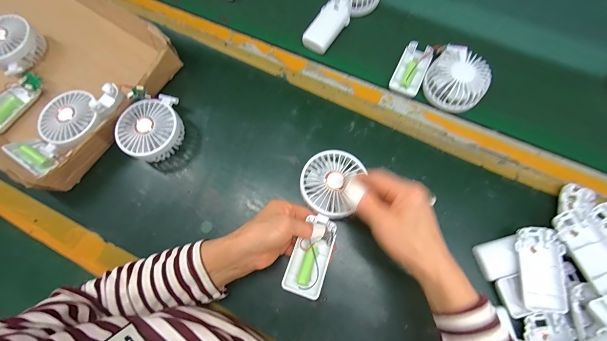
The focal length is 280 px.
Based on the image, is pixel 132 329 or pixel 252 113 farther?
pixel 252 113

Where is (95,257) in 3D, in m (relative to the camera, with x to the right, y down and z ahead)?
(-0.289, 0.122, 0.387)

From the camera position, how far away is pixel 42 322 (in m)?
0.242

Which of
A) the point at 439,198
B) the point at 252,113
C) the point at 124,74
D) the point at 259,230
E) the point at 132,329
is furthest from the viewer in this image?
the point at 124,74

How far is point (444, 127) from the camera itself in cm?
41.5

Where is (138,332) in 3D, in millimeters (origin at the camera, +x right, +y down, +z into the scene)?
(-135, 134, 229)

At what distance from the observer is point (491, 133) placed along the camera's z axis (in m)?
0.411

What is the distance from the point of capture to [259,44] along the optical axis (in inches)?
18.71

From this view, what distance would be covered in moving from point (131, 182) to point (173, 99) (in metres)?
0.141

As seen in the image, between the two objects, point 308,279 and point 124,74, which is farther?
point 124,74

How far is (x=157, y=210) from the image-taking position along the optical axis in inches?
15.90

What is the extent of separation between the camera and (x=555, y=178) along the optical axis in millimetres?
387

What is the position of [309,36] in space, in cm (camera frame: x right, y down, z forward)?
(0.9, -22.3, 46.5)

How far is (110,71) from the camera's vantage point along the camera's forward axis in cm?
51.5

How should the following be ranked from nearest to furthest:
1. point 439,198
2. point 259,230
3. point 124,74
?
point 259,230
point 439,198
point 124,74

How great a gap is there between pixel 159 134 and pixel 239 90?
0.459 feet

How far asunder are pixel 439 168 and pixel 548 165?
14.9 cm

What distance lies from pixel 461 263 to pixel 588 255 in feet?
0.440

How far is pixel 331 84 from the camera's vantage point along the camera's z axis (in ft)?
1.472

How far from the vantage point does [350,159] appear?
0.369m

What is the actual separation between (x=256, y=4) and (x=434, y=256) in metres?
0.529

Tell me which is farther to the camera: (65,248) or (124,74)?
(124,74)

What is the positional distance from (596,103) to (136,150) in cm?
74.2
